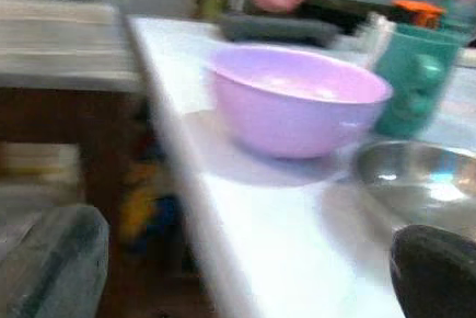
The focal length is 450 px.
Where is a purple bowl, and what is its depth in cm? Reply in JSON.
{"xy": [288, 102], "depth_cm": 30.4}
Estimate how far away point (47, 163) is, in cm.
105.5
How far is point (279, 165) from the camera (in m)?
0.351
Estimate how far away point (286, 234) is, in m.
0.275
